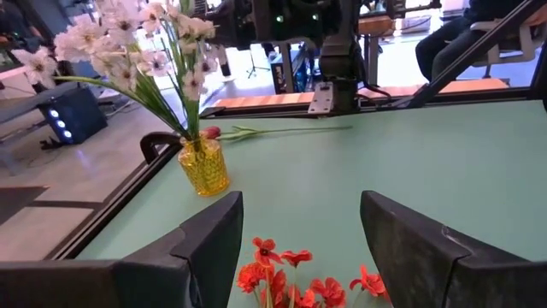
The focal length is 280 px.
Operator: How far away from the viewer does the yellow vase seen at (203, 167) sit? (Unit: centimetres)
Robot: 44.3 centimetres
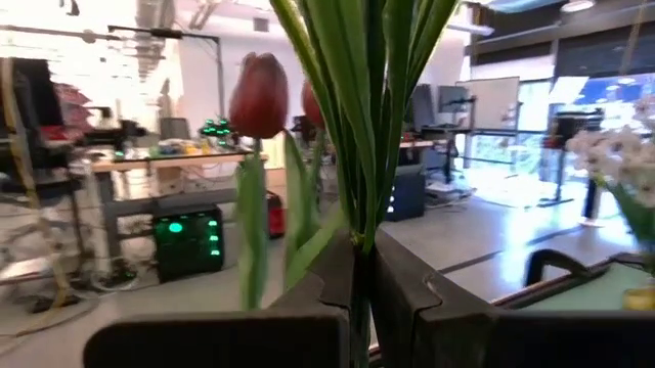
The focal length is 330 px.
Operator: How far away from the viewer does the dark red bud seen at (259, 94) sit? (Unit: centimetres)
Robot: 17.4 centimetres
